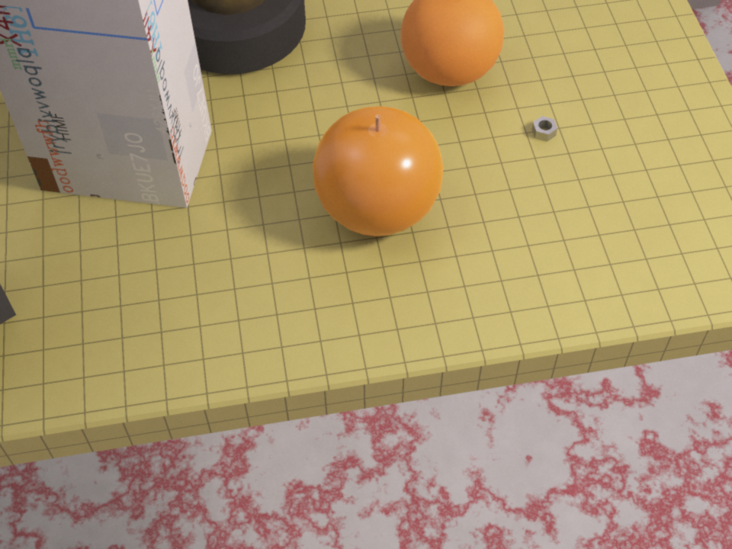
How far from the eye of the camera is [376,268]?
58.1 centimetres

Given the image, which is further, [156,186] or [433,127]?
[433,127]

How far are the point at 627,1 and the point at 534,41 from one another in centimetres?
7.4

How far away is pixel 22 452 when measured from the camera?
1.766 feet

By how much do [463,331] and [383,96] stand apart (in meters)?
0.174

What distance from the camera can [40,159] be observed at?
590 millimetres

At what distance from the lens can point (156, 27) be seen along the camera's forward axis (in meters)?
0.513

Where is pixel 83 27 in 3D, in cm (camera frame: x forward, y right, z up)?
(50.2, -13.2, 11.6)

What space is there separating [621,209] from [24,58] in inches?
12.94

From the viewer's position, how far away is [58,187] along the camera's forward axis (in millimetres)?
608

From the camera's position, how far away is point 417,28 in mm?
623

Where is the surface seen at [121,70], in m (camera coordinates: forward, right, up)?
(0.521, -0.119, 0.099)

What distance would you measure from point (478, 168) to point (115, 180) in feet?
0.677

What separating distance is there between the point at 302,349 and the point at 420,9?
216 mm

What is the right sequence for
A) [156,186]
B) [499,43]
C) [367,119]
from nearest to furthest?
[367,119] → [156,186] → [499,43]

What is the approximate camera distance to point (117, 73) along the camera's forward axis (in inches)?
20.62

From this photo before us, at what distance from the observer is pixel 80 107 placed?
548 mm

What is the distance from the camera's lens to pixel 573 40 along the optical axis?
0.682 m

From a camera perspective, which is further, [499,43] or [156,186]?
[499,43]

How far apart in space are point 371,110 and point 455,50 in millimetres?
83

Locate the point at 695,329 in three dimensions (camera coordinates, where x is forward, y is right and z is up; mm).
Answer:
(558, 172, -28)

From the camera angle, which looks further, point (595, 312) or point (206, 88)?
point (206, 88)

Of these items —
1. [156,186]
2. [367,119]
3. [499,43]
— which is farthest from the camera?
[499,43]
